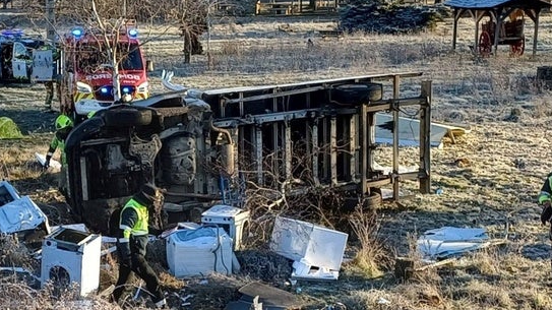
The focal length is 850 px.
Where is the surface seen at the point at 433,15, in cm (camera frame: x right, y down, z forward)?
(676, -598, 3666)

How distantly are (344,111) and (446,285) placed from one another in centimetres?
307

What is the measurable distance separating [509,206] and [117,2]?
11190 millimetres

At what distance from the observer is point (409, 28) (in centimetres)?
3625

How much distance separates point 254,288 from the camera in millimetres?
8633

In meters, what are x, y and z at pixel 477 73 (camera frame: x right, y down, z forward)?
(5.61, -2.27, 23.91)

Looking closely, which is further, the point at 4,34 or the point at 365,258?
the point at 4,34

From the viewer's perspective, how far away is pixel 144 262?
8428 mm

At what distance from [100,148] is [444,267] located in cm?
433

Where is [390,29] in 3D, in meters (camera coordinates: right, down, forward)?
(4.88, -5.32, 36.25)

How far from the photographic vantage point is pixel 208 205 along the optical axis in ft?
35.1

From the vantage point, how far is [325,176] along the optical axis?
11.6 metres

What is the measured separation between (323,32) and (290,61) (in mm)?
10274

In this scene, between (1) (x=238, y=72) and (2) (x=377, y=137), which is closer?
(2) (x=377, y=137)

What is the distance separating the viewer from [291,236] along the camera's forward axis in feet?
32.1

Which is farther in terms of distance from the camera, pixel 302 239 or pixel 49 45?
pixel 49 45

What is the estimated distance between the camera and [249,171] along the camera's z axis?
35.5ft

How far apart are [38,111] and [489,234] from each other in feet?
41.8

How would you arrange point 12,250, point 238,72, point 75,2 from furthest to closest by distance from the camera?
point 238,72 → point 75,2 → point 12,250

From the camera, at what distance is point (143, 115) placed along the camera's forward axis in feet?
33.1

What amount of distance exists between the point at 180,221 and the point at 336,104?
2.60 metres

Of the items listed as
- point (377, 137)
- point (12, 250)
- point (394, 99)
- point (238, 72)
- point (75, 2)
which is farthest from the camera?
point (238, 72)

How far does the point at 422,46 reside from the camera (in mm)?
29910
